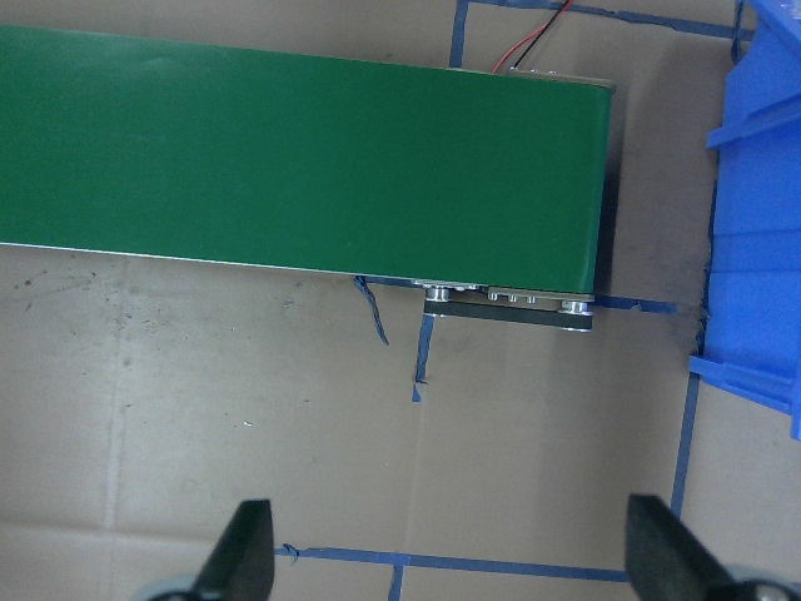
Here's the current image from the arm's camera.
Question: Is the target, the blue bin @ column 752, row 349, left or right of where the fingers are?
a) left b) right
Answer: b) right

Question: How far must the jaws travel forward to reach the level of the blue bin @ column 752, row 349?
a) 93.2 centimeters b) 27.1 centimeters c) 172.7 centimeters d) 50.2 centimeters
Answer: b) 27.1 centimeters

